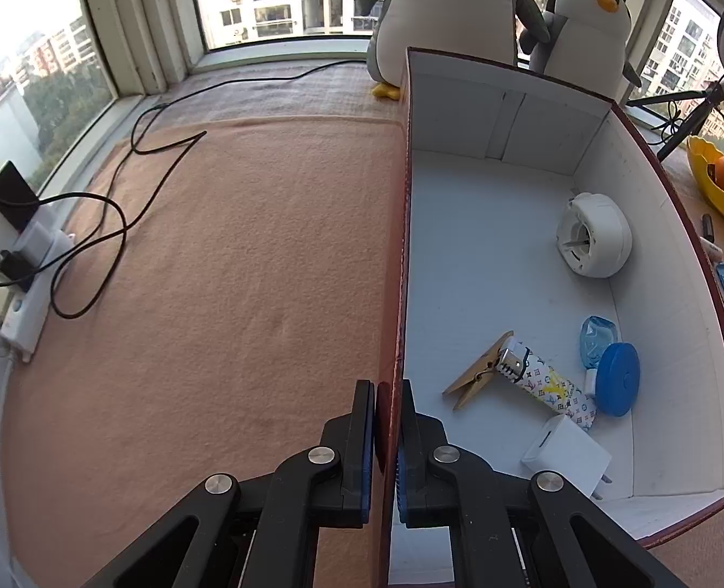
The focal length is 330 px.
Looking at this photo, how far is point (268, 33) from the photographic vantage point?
39.2cm

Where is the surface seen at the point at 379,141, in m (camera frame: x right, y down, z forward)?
(0.015, -0.144, 0.293)

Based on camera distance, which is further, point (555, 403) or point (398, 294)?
point (555, 403)

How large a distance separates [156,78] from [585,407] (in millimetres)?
644

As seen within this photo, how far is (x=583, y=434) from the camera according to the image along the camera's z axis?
0.15 meters

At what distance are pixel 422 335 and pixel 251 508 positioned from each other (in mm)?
154

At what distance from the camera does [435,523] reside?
6.3cm

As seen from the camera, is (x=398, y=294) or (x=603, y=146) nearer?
(x=398, y=294)

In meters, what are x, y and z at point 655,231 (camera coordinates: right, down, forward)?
(0.202, -0.046, 0.162)

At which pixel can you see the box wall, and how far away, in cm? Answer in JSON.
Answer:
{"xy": [396, 322], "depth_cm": 10.1}

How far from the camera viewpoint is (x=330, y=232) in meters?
0.24

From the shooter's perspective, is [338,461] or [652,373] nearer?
[338,461]

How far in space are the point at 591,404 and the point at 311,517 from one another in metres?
0.19

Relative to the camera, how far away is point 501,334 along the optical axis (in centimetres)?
20.2

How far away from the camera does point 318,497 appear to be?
0.07 metres

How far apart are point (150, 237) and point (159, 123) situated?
0.21 metres

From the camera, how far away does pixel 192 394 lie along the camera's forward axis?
185 mm

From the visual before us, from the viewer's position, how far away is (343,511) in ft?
0.21
